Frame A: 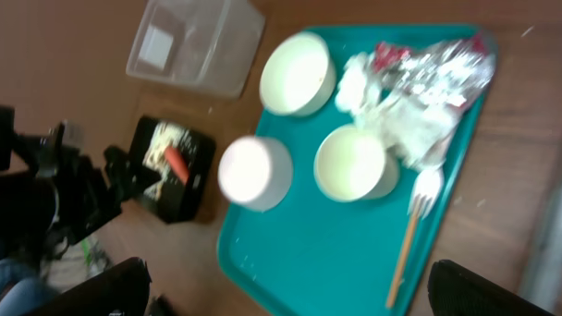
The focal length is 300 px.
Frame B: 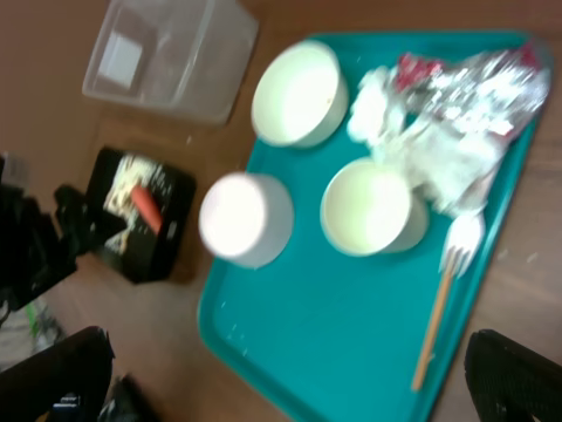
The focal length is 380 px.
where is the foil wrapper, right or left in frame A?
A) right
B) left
A

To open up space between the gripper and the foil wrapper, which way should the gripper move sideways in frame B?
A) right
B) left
B

